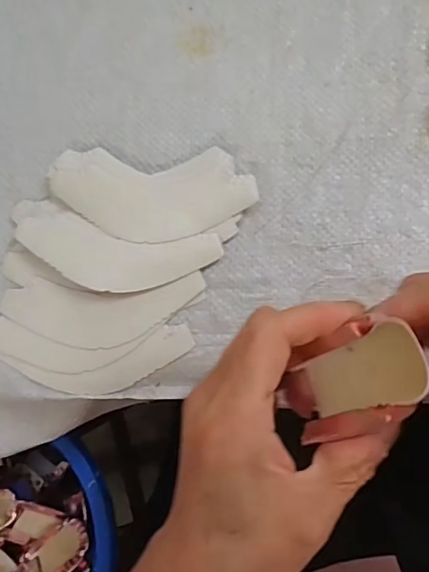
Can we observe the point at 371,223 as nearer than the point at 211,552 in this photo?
No

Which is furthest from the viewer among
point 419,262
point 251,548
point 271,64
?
point 271,64

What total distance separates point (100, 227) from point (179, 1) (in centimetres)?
15.1

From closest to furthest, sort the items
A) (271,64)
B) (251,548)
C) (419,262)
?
1. (251,548)
2. (419,262)
3. (271,64)

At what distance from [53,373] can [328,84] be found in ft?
0.75

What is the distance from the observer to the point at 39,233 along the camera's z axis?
11.59 inches

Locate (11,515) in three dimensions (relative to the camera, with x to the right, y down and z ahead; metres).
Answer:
(-0.164, 0.187, 0.412)

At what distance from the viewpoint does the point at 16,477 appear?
16.89 inches

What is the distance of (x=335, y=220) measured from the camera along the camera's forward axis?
0.28 metres

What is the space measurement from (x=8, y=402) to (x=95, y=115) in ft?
0.59

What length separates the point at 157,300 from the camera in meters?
0.28

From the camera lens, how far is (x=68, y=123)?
313 mm

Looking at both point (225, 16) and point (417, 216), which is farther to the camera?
point (225, 16)

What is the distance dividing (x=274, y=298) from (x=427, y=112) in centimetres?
13.6

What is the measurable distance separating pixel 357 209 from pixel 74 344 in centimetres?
17.6

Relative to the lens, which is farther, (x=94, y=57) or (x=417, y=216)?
(x=94, y=57)

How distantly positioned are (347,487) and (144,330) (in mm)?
142

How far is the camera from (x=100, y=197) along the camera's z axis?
29.2 cm

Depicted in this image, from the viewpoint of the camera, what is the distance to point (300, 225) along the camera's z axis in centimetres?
27.8

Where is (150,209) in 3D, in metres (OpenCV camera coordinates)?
(-0.036, -0.043, 0.283)

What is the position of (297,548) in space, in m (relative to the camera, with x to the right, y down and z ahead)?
(0.029, 0.093, 0.173)

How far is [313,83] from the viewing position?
29.0 cm

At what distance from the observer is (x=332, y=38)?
292mm
